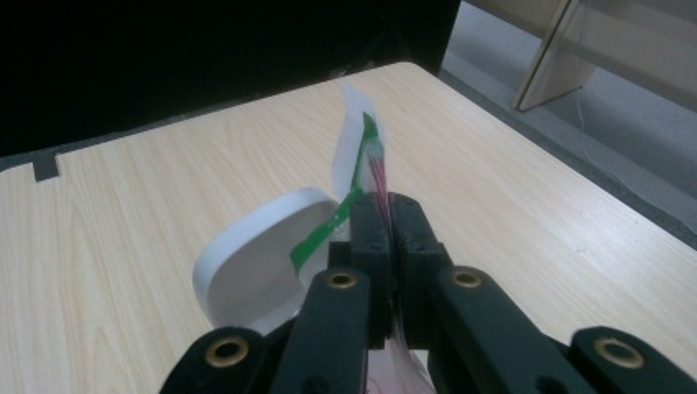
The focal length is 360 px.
Operator: From where the camera is, is pixel x=587, y=150 the more distant one compared to pixel x=313, y=112?
Robot: yep
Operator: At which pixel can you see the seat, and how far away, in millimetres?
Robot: seat not visible
Operator: Which is nearer to the camera, would you say: pixel x=329, y=102 or the white round container?
Robot: the white round container
